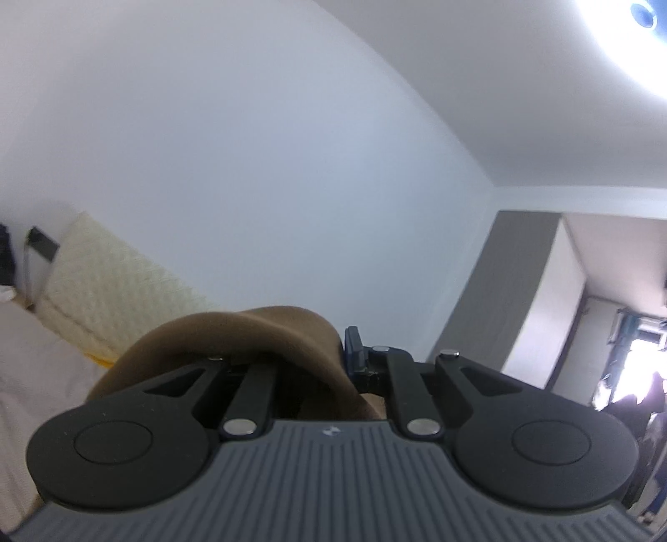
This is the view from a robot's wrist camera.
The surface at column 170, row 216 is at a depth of 1062 millimeters.
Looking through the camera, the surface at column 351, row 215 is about 1456 millimeters away.
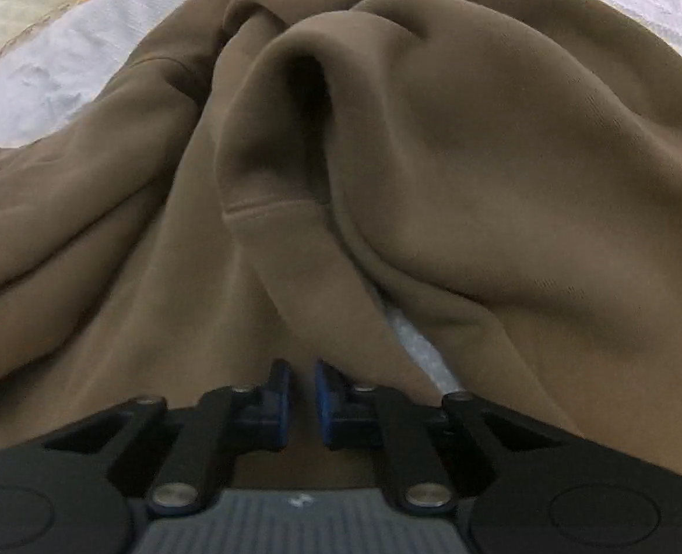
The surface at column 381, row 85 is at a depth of 120 millimeters.
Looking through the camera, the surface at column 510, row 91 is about 123 millimeters away.
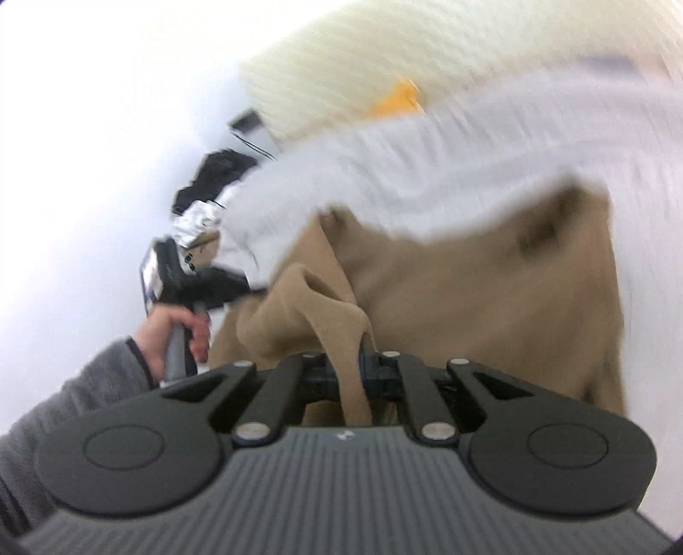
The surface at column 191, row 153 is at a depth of 1275 millimeters.
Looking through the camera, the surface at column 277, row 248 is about 745 millimeters away.
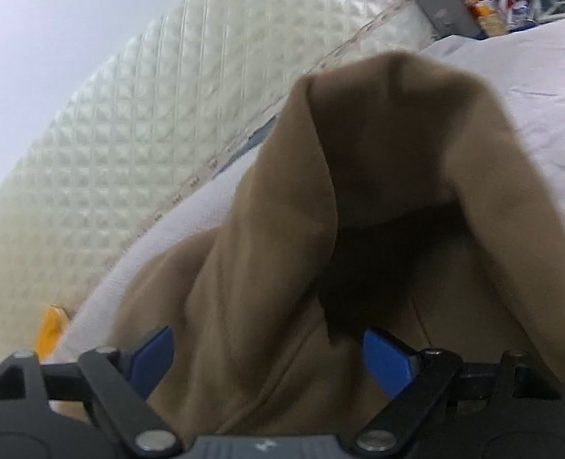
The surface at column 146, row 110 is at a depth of 750 millimeters.
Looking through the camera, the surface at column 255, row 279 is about 136 millimeters away.
